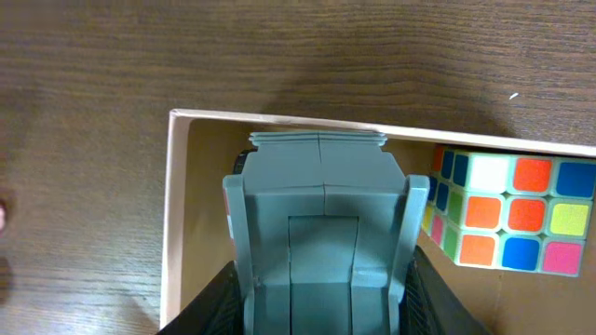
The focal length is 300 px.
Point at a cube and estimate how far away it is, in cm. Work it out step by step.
Location: (574, 176)
Edge pixels: (572, 198), (575, 159)
Span in pixels = √((575 - 572)² + (198 - 159)²) = 39 px
Real span ≈ 1.8 cm
Depth = focal length × real span / span in pixels = 300 × 1.8 / 39 = 13.8 cm
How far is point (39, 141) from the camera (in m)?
0.236
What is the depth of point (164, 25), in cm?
21.4
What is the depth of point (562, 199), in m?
0.139
